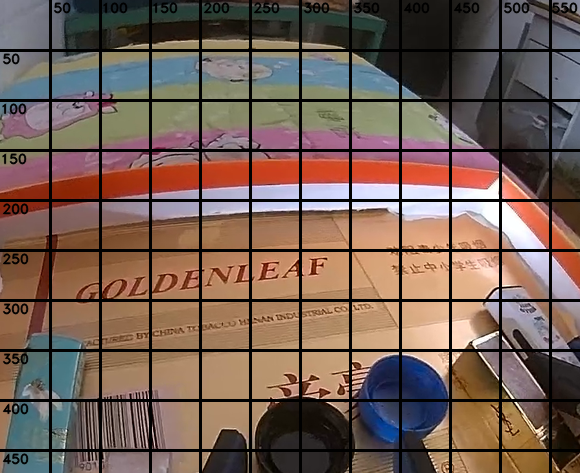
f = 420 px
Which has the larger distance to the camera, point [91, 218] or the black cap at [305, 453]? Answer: point [91, 218]
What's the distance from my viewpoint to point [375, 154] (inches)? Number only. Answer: 12.4
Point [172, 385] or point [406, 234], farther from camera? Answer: point [406, 234]
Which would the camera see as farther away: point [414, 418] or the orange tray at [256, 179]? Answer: orange tray at [256, 179]
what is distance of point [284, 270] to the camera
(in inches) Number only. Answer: 7.5
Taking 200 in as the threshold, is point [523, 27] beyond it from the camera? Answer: No.
